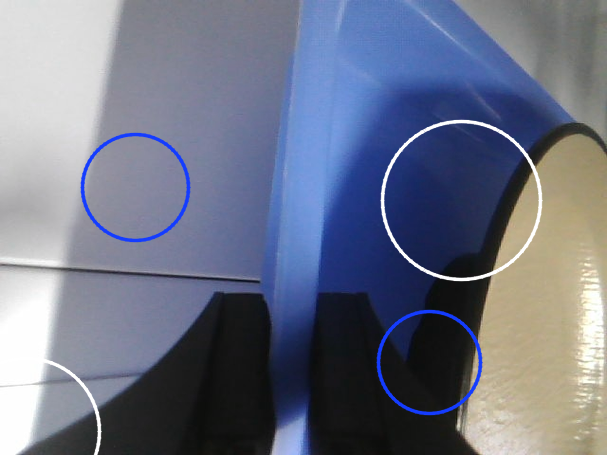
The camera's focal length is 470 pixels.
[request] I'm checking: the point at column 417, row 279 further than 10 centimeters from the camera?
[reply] Yes
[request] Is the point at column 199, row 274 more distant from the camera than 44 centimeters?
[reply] No
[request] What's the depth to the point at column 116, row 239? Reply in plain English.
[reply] Maybe 19.5 centimeters.
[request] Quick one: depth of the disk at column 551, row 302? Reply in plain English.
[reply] Approximately 22.0 centimeters.
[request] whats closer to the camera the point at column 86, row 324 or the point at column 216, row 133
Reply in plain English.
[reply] Closer: the point at column 86, row 324
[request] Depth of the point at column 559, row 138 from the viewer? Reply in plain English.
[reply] I'd say 17.6 centimeters.
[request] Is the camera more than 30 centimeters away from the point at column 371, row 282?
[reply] No
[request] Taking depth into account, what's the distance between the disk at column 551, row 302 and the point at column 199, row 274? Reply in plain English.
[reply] The distance is about 16.4 centimeters.
